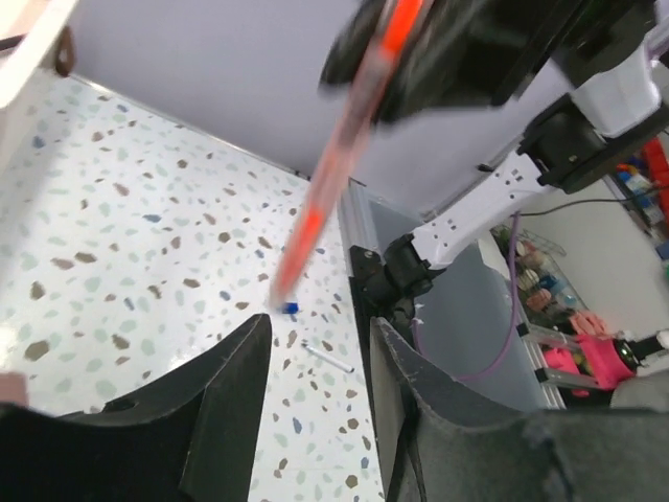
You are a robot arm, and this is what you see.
(1) How far into the scene is the spot at pixel [377, 381], counting from the camera?
(1) 17.3 in
(2) 4.6 in
(3) 11.1 in
(4) 7.1 in
Solution: 2
(2) I'd like the distance from the camera to the spot at pixel [285, 318].
(1) 41.3 in
(2) 137.0 in
(3) 75.2 in
(4) 22.7 in
Solution: 4
(3) Estimate the real-world distance between the spot at pixel [552, 242] and the spot at pixel [377, 381].
(1) 189.4 in
(2) 105.0 in
(3) 341.6 in
(4) 58.2 in
Solution: 2
